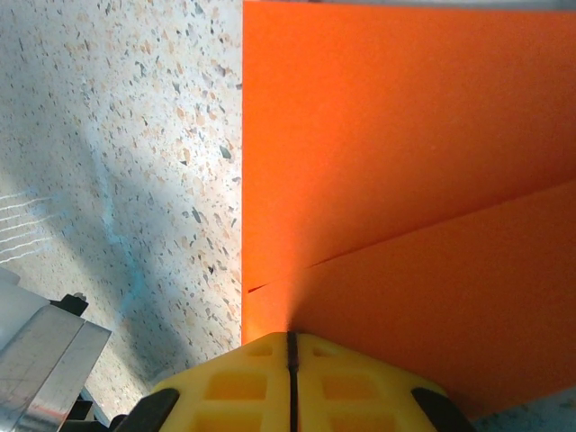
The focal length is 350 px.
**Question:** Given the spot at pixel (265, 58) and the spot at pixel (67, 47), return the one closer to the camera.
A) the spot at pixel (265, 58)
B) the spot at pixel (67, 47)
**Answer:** A

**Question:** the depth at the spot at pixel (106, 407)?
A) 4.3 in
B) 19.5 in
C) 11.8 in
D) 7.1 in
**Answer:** C

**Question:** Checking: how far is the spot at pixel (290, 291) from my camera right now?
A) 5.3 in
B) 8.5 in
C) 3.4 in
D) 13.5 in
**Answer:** C

